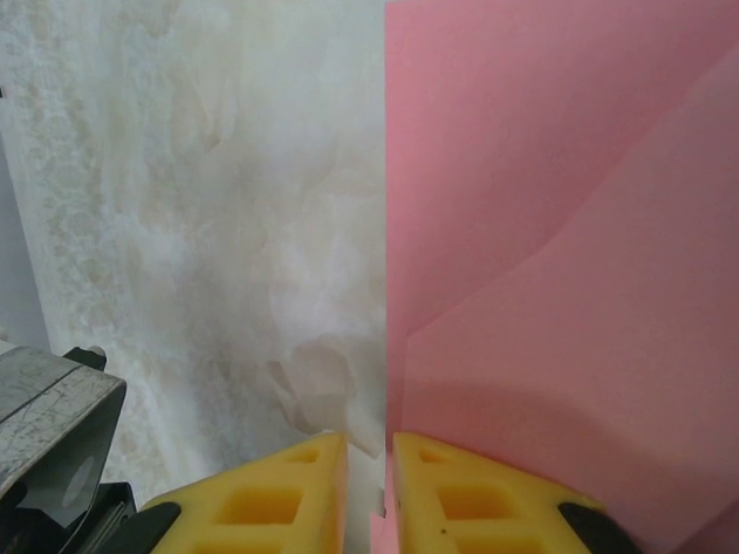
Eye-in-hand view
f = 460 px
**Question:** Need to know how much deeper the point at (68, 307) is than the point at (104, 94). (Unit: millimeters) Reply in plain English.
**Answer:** About 164 millimetres.

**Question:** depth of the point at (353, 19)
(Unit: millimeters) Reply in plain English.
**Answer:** 86 millimetres, roughly.

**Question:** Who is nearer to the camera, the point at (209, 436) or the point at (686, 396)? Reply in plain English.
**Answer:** The point at (686, 396).

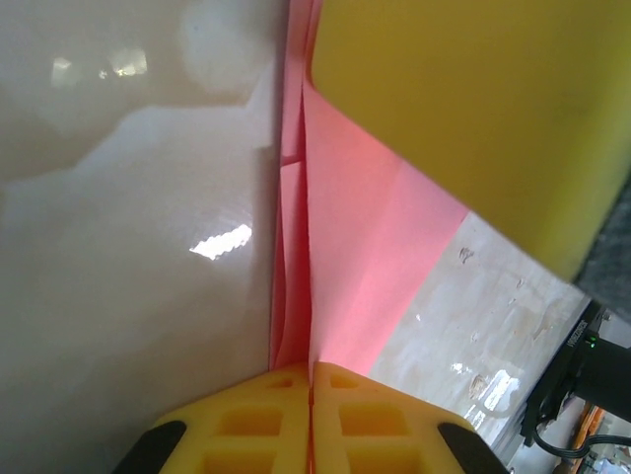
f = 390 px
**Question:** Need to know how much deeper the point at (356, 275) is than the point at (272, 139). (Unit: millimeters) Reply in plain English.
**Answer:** About 29 millimetres.

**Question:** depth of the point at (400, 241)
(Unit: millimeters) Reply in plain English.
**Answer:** 103 millimetres, roughly.

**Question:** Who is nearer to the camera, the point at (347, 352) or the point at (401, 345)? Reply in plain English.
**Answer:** The point at (347, 352).

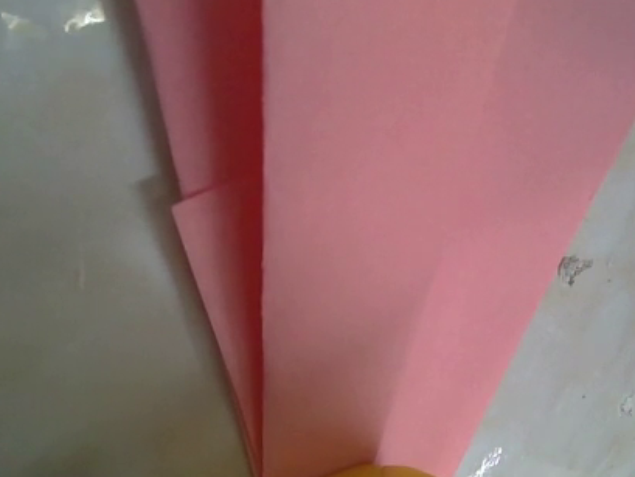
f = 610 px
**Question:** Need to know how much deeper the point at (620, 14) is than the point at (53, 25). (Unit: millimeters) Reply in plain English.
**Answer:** About 43 millimetres.

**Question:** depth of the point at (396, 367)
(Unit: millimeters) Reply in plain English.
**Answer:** 83 millimetres, roughly.

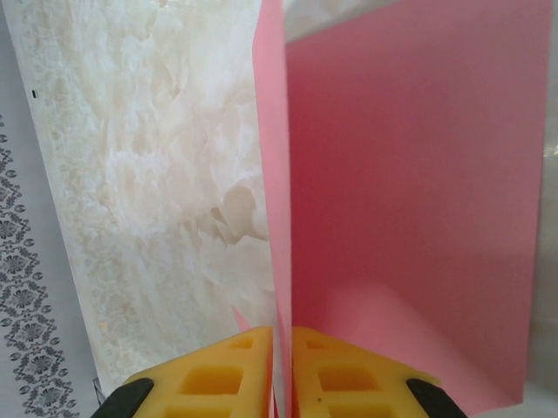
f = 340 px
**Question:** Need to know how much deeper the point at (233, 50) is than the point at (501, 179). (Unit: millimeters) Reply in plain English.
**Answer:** About 62 millimetres.

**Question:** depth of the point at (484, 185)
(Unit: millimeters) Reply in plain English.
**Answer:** 83 millimetres, roughly.

